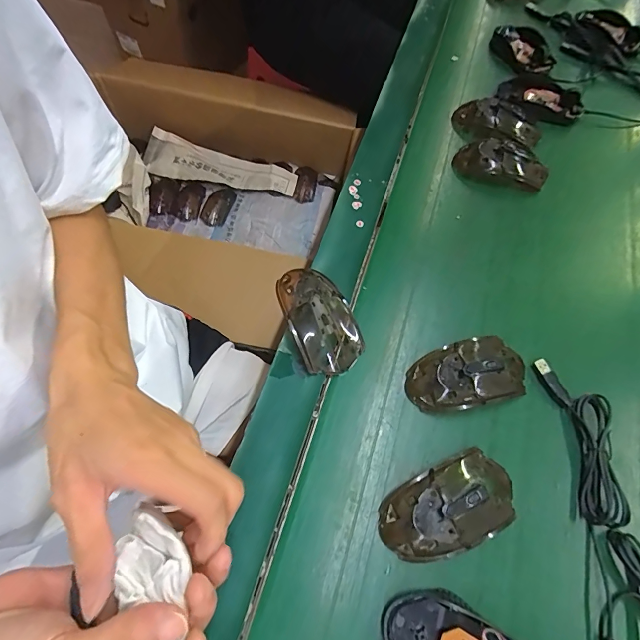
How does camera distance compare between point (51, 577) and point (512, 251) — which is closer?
point (51, 577)

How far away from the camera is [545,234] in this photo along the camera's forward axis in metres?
0.430

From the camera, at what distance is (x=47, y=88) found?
10.45 inches

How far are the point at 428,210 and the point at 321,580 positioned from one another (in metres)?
0.381

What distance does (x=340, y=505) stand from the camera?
11.90 inches

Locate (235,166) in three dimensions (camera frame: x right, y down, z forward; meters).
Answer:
(-0.203, -0.369, 0.916)

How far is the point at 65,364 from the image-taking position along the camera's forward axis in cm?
25.0

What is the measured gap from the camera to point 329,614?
274 millimetres

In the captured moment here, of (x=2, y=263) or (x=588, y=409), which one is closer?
(x=2, y=263)

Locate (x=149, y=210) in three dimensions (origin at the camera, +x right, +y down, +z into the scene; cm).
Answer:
(-38.1, -24.4, 84.7)

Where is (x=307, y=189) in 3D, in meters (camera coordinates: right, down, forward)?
(-0.031, -0.317, 0.922)

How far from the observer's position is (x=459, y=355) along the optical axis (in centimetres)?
33.5

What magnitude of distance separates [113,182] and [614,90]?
66.9 cm

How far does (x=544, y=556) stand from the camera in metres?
0.299

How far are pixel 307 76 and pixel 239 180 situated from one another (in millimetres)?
525

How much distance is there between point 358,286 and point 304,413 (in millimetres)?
143

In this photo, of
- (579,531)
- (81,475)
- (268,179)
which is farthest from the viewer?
(268,179)

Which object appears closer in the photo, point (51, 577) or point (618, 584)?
point (51, 577)

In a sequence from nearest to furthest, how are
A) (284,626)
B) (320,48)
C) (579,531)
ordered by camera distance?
1. (284,626)
2. (579,531)
3. (320,48)

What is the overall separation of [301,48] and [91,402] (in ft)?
4.180

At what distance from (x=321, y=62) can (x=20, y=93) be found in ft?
3.506

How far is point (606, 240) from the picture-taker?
0.424m

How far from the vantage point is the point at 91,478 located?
21.4cm
